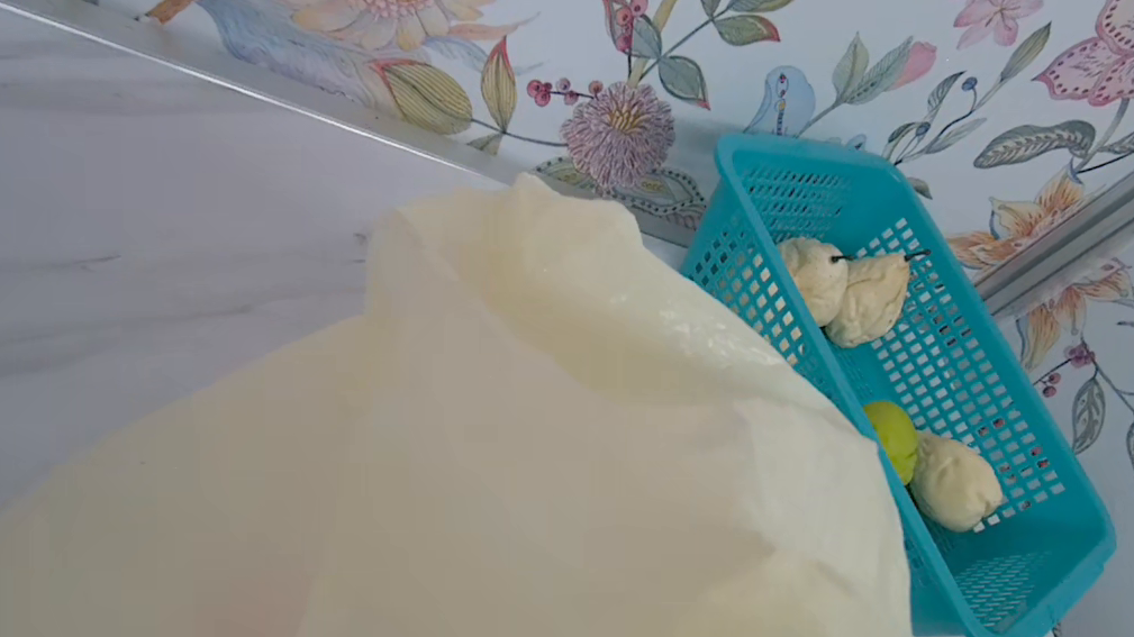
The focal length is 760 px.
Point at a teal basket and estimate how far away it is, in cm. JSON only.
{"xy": [799, 188], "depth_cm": 59.2}
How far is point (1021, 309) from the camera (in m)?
0.805
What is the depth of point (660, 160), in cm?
59.6
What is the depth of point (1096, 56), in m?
0.598
